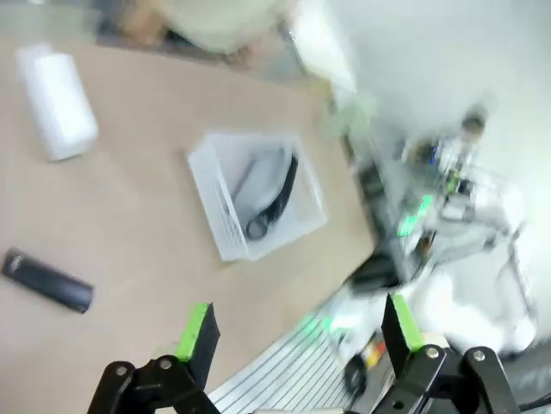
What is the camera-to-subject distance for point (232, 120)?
65.1cm

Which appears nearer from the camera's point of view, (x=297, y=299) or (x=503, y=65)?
(x=297, y=299)

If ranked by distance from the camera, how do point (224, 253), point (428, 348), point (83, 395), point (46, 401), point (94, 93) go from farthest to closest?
point (224, 253) → point (94, 93) → point (83, 395) → point (46, 401) → point (428, 348)

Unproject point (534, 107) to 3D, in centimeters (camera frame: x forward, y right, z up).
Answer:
(240.4, 273.2, 125.0)

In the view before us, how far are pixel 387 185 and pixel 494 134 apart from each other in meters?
2.002

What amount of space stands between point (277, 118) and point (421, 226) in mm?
1696

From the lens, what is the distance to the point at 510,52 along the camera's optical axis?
7.561 ft

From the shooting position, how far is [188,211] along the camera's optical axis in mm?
504

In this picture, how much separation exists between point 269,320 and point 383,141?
5.914ft

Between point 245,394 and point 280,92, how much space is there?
2.675 ft

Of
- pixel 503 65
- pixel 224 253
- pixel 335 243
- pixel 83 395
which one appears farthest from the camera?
pixel 503 65

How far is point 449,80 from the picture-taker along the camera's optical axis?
2.761 metres

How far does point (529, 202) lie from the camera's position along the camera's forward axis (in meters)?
2.767

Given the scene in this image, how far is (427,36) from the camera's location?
8.745ft

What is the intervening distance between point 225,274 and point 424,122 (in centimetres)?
327.2

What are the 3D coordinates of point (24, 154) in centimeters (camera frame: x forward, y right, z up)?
(29.7, -33.2, 8.8)

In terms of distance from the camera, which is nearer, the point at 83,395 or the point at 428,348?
the point at 428,348

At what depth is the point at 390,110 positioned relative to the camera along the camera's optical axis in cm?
320.7

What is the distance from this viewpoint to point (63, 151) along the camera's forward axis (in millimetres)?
315

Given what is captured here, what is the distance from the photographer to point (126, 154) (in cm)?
43.1

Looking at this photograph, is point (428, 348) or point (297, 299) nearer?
point (428, 348)

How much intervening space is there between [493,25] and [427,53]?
889 millimetres

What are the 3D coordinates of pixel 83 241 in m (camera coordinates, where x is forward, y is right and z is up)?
(0.349, -0.258, -0.023)
